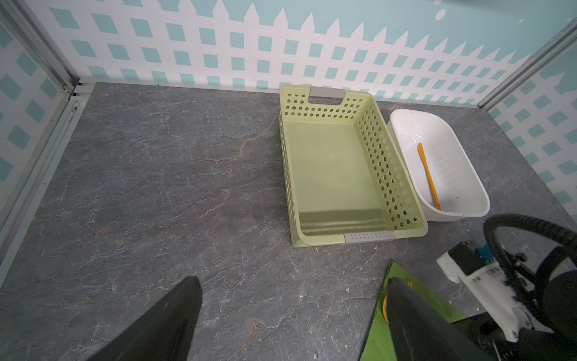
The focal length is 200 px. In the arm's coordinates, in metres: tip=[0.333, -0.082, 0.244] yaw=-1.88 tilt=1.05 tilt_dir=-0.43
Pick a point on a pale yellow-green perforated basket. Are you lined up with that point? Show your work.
Pale yellow-green perforated basket: pixel (331, 162)
Going straight down, the gripper lands at: (258, 306)
Error right in the picture ≈ 0.134 m
Error up in the picture ≈ 0.243 m
Picture right, in the arm's axes = (cos(yaw), sin(yaw)) = (cos(-1.88), sin(-1.88)) = (-0.304, -0.953)
Picture up, in the arm's axes = (-sin(yaw), cos(yaw)) = (0.953, -0.304)
Move = error right × picture right + error up × picture up = 0.134 × (-0.304, -0.953) + 0.243 × (0.953, -0.304) = (0.191, -0.202) m
Goal = tip + move = (0.333, -0.082) + (0.191, -0.202) = (0.524, -0.284) m
Length of the move = √(0.191² + (-0.202)²) = 0.278 m
Lined up (within 0.02 m)? 0.278 ≥ 0.02, so no
